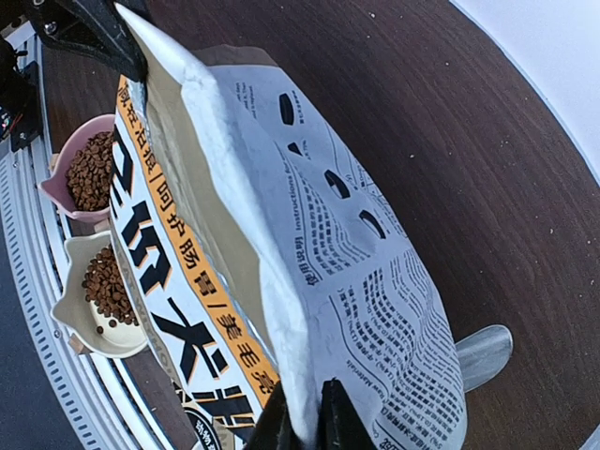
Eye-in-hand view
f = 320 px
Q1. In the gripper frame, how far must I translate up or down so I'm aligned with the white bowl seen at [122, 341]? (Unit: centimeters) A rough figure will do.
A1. It's 14cm down in the gripper's frame.

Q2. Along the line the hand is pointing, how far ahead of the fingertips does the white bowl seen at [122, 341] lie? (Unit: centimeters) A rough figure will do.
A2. About 14cm, forward only.

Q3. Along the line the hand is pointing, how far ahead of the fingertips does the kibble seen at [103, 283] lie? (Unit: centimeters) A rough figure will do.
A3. About 17cm, forward only.

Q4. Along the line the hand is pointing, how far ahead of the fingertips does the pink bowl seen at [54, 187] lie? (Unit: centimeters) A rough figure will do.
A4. About 21cm, forward only.

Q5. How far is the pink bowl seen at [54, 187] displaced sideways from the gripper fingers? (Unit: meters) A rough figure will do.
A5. It comes to 0.29m left.

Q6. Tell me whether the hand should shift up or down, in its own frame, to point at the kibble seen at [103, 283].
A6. Move the gripper down.

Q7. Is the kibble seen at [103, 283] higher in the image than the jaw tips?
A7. Yes.

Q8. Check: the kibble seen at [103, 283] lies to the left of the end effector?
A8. Yes.

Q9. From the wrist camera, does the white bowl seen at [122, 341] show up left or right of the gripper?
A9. Left, no doubt.

